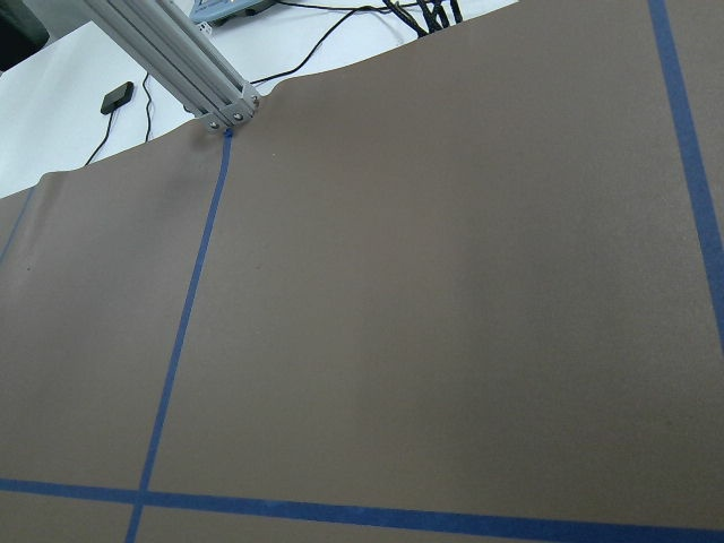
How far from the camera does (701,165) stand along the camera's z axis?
11.95 inches

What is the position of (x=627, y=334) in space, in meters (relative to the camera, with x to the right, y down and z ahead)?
(0.144, 0.035, 0.283)

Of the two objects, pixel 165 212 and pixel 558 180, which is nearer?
pixel 558 180

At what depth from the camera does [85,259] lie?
595 millimetres

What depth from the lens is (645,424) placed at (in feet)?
0.855

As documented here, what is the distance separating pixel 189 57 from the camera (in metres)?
0.489

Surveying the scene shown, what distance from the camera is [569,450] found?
0.272 m

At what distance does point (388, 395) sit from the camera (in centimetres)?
33.7

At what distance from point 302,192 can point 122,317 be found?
0.221 m

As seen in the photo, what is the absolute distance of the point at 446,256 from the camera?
1.187 feet

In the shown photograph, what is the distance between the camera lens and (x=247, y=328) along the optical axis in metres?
0.424

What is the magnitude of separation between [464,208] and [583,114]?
10.2 centimetres

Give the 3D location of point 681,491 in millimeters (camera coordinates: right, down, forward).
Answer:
(148, 103, 242)

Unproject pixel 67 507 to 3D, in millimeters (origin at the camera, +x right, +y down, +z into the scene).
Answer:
(-246, 199, 434)

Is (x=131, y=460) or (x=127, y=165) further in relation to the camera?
(x=127, y=165)

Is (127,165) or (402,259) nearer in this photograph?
(402,259)

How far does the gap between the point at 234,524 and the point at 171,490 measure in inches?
2.73

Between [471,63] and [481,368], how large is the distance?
0.259 metres

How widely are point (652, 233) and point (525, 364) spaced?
105mm

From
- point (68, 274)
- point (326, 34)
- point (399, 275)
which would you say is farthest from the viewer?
point (326, 34)

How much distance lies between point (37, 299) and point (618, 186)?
0.616 metres

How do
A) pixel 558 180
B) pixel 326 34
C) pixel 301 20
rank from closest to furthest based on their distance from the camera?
pixel 558 180
pixel 326 34
pixel 301 20

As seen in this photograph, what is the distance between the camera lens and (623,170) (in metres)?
0.326
